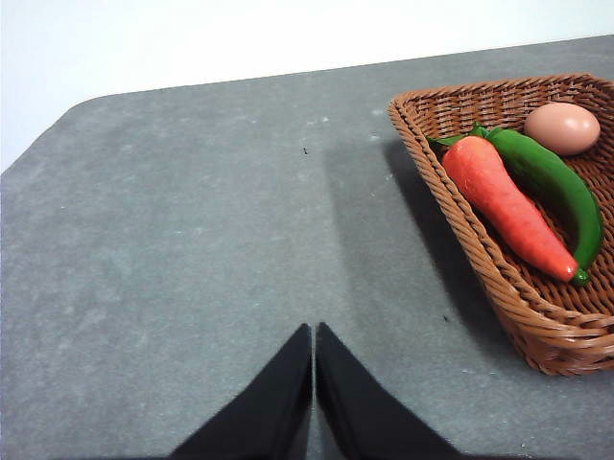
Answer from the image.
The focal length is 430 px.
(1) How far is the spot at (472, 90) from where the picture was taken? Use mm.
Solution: The camera is 410 mm from the spot at (472, 90).
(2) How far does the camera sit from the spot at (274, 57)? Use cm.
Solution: 68.9 cm, roughly.
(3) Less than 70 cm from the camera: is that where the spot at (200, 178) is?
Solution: Yes.
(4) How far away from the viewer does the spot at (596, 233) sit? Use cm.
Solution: Approximately 27.3 cm.
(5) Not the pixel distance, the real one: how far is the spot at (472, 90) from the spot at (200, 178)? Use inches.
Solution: My estimate is 11.0 in.
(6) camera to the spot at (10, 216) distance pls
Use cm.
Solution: Somewhere near 42.2 cm.
